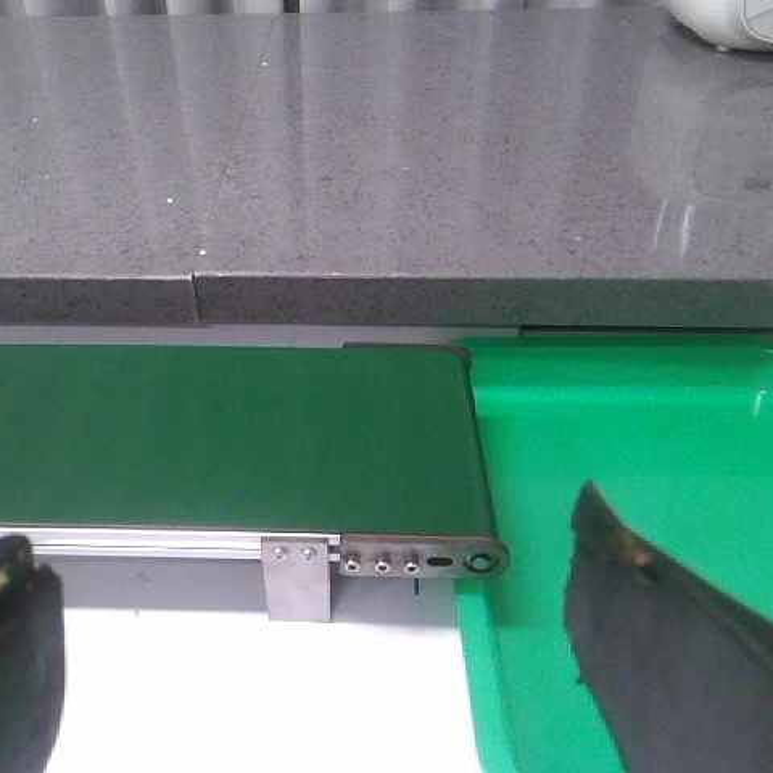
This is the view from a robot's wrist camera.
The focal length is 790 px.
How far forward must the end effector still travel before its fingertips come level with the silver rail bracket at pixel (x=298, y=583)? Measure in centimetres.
24.5cm.
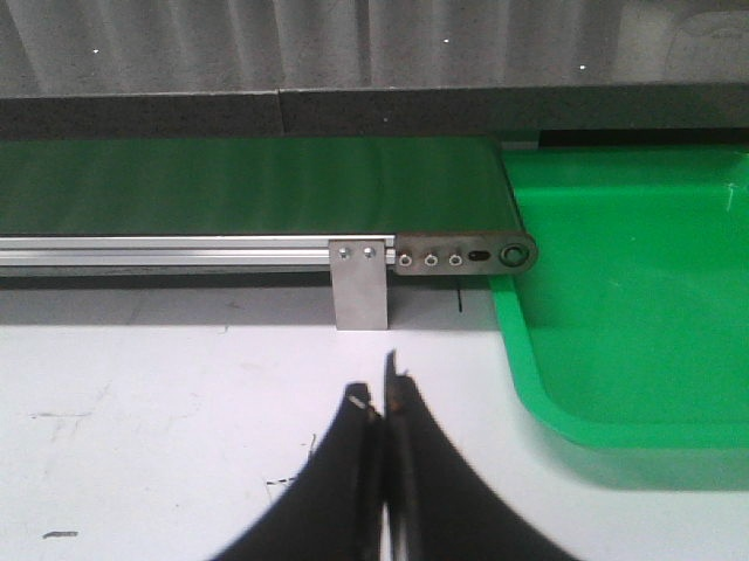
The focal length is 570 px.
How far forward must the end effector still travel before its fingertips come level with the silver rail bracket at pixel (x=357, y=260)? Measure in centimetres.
21.9cm.
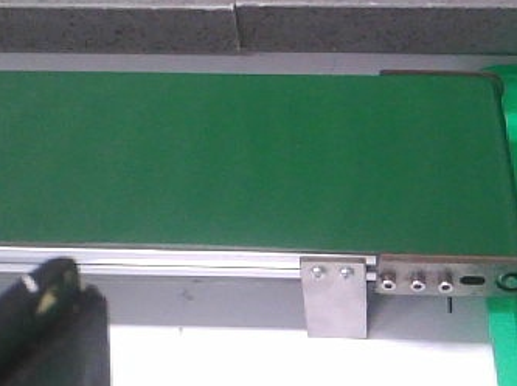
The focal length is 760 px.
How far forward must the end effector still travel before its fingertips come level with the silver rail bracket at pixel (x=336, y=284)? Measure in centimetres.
23.9cm.
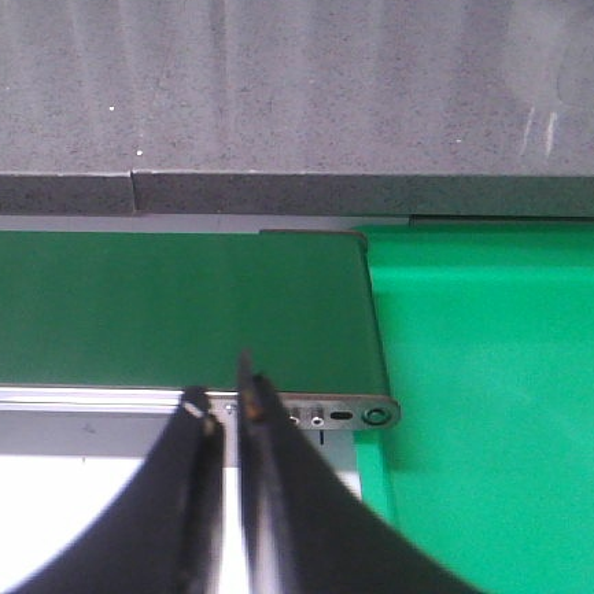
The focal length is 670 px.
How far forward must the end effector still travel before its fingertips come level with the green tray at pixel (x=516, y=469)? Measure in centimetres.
24.8cm.
